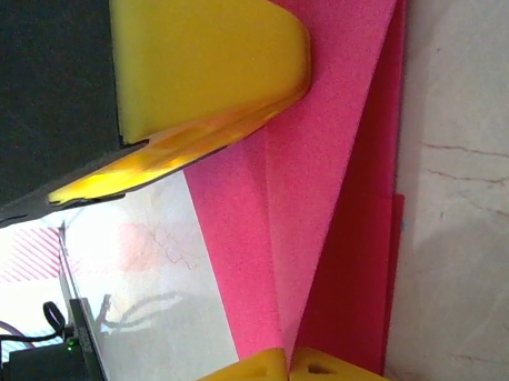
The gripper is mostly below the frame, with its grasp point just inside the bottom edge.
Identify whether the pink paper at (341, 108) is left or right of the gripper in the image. Right.
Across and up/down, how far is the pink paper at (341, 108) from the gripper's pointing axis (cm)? Right: 1.0 centimeters and up: 5.2 centimeters.
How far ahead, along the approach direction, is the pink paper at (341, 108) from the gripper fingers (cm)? 1.7 centimeters.
